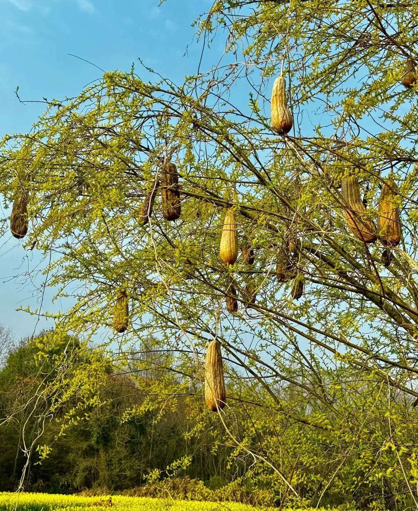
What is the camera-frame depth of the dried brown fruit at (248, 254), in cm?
385.7
